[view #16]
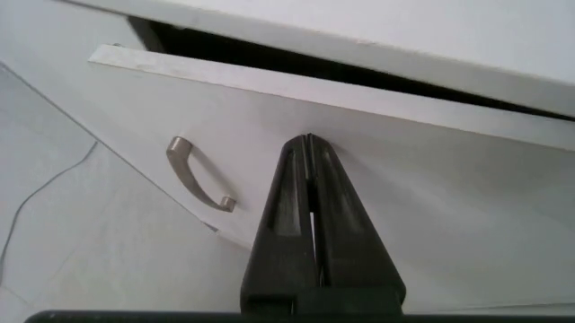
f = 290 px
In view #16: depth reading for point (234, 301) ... 77.5 centimeters
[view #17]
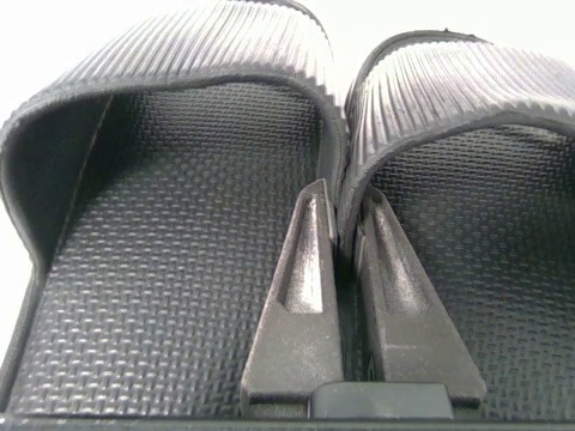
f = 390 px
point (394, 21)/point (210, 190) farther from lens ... Point (394, 21)
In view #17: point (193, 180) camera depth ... 15.4 centimeters
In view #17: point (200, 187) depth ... 15.4 centimeters
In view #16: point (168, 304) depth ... 80.9 centimeters
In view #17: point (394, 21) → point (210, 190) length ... 35.1 centimeters
